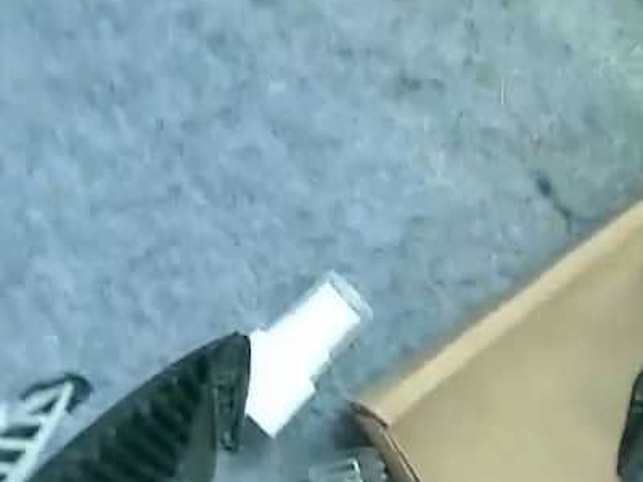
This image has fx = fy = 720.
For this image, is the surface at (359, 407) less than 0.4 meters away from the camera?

yes

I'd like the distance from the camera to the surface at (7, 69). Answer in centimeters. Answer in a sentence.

The camera is separated from the surface at (7, 69) by 20.8 centimeters.

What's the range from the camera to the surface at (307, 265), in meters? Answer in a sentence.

The distance between the lens and the surface at (307, 265) is 0.206 meters.

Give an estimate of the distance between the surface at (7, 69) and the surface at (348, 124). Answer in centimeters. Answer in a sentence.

The distance from the surface at (7, 69) to the surface at (348, 124) is 10.0 centimeters.

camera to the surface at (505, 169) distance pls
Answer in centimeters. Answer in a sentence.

In camera coordinates, the surface at (505, 169) has a depth of 21.5 centimeters.

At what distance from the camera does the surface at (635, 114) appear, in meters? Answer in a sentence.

In this image, the depth of the surface at (635, 114) is roughly 0.221 meters.

